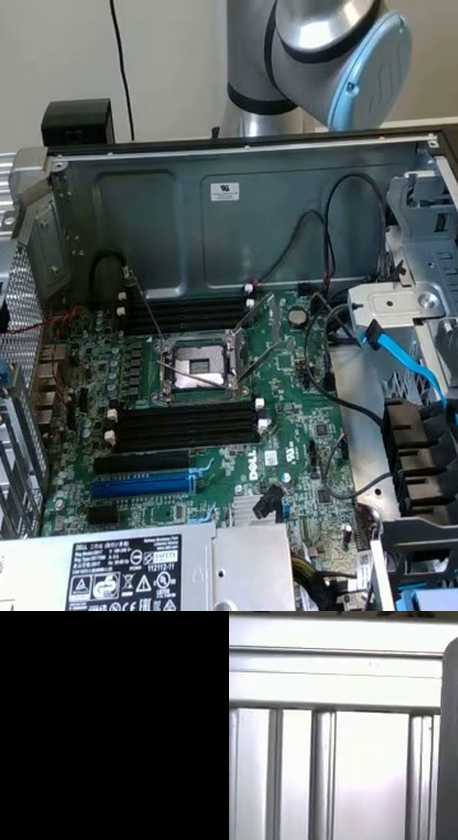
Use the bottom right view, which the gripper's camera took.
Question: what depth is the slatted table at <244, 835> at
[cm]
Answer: 19.6 centimetres

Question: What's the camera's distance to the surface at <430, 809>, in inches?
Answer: 7.2 inches

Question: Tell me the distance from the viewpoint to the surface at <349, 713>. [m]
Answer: 0.191 metres

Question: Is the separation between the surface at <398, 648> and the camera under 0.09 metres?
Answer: No

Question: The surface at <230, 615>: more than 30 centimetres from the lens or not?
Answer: No

